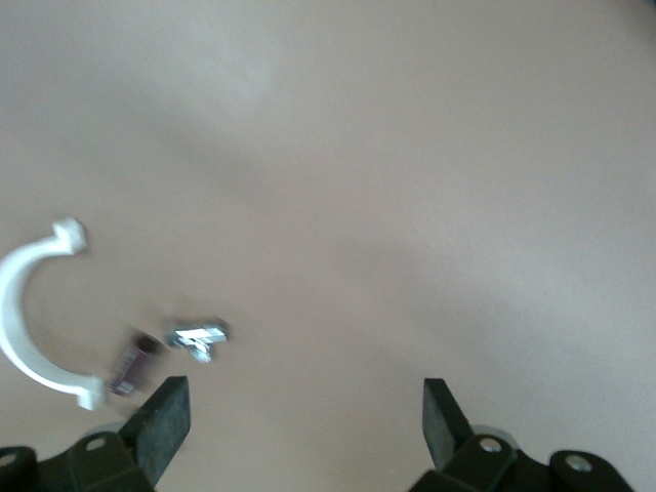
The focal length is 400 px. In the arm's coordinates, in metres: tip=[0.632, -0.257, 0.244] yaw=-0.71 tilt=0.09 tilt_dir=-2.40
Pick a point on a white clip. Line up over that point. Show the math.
White clip: pixel (11, 309)
Where the gripper would land: (323, 269)
Error right in the image ≈ -0.331 m
Error up in the image ≈ -0.038 m
Image right, in the arm's axes = (cos(yaw), sin(yaw)) = (cos(-0.71), sin(-0.71)) = (0.758, -0.652)
Image up, in the arm's axes = (-sin(yaw), cos(yaw)) = (0.652, 0.758)
Move = error right * image right + error up * image up = -0.331 * (0.758, -0.652) + (-0.038) * (0.652, 0.758) = (-0.276, 0.187) m
Target = tip + move = (0.632, -0.257) + (-0.276, 0.187) = (0.356, -0.070) m
Length of the move = sqrt((-0.276)^2 + 0.187^2) = 0.333 m
Lined up to begin with (within 0.02 m)? 0.333 >= 0.02, so no
